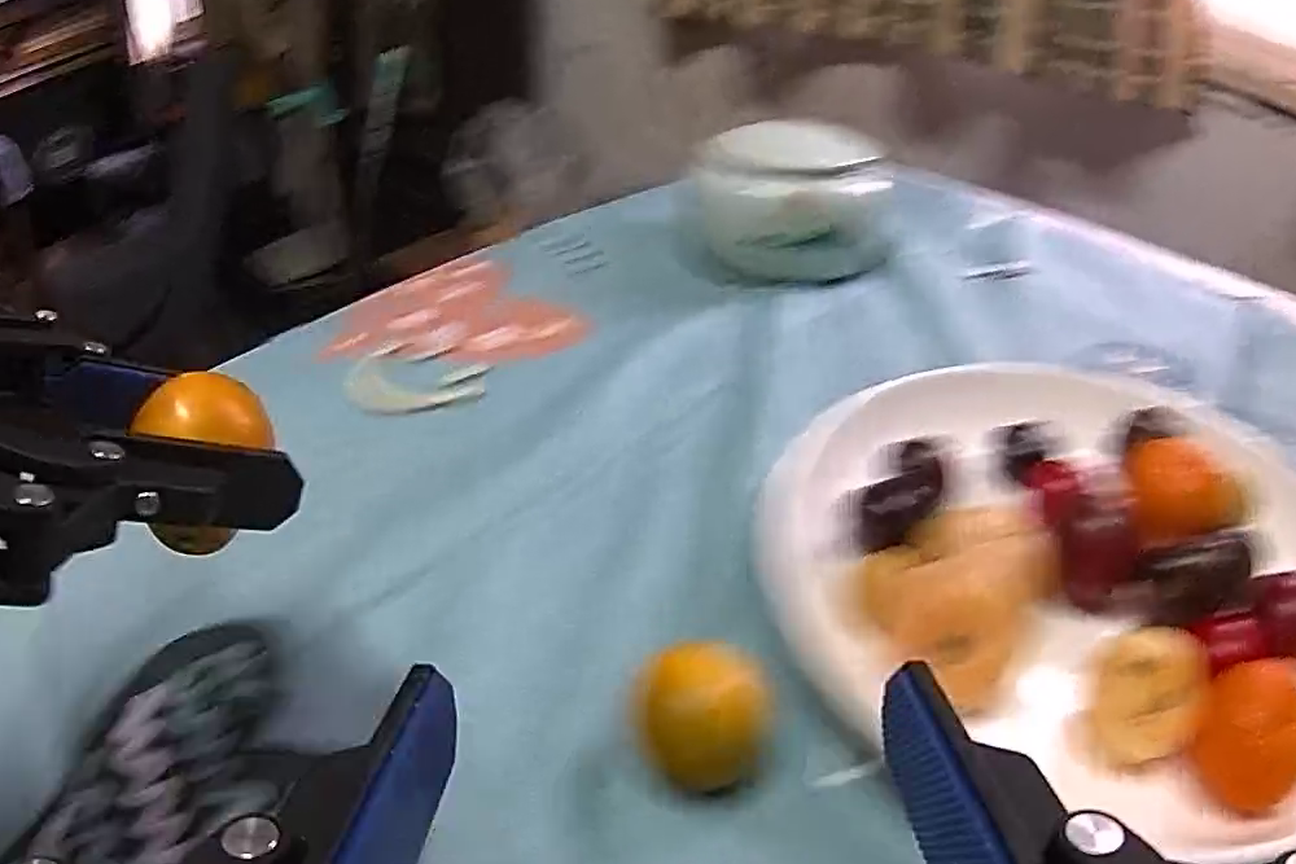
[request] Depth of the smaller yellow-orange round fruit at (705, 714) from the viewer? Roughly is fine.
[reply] 20 centimetres
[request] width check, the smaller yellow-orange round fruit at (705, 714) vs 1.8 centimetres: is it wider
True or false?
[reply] true
